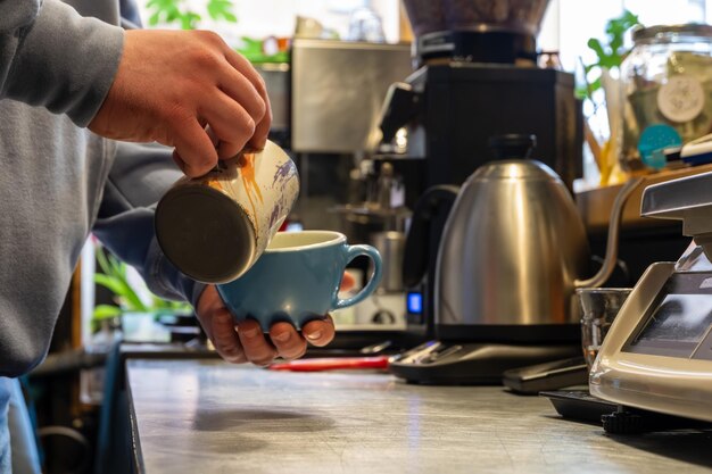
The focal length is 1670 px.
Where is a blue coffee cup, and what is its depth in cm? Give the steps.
Pixel: (298, 279)
Edge pixels: (225, 304), (378, 252)
Size in the image = sqrt((378 - 225)**2 + (304 - 252)**2) = 162 px
True size ~ 13.7 cm
Depth = focal length * true size / size in the image = 1670 * 13.7 / 162 = 141.2 cm
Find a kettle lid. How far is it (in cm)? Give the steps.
Pixel: (514, 160)
Edge pixels: (480, 166), (560, 177)
Size in the image = sqrt((560 - 480)**2 + (177 - 166)**2) = 81 px
True size ~ 8.7 cm
Depth = focal length * true size / size in the image = 1670 * 8.7 / 81 = 179.4 cm
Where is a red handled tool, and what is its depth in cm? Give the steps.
Pixel: (332, 364)
Edge pixels: (268, 367), (388, 360)
Size in the image = sqrt((388 - 268)**2 + (367 - 360)**2) = 120 px
True size ~ 13.5 cm
Depth = focal length * true size / size in the image = 1670 * 13.5 / 120 = 187.9 cm
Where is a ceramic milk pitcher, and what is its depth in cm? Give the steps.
Pixel: (226, 214)
Edge pixels: (171, 260), (292, 161)
Size in the image = sqrt((292 - 171)**2 + (260 - 161)**2) = 156 px
True size ~ 12.4 cm
Depth = focal length * true size / size in the image = 1670 * 12.4 / 156 = 132.7 cm
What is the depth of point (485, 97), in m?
2.012
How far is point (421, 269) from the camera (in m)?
1.952
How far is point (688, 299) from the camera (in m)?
1.319
